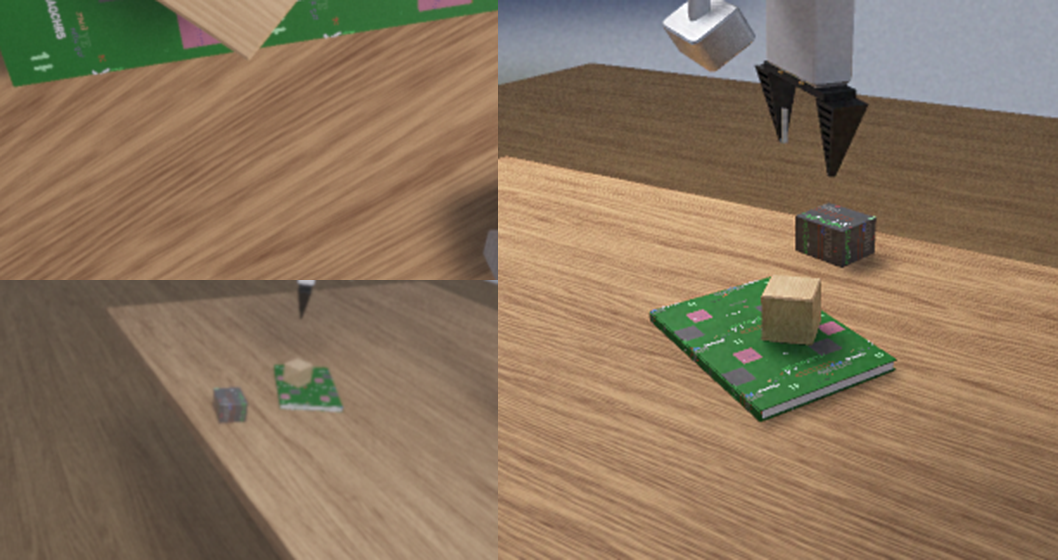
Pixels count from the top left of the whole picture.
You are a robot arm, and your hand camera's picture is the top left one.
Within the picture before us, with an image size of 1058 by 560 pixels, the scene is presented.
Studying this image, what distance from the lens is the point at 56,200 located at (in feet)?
0.909

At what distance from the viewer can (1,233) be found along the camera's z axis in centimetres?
28.3

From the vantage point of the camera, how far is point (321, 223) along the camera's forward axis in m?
0.291

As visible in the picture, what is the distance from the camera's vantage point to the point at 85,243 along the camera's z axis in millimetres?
288

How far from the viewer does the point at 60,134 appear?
0.263 m

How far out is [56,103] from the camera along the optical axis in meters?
0.257

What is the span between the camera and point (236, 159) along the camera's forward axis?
0.896 feet

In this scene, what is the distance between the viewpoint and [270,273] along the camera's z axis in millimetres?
302

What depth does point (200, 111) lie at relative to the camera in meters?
0.262
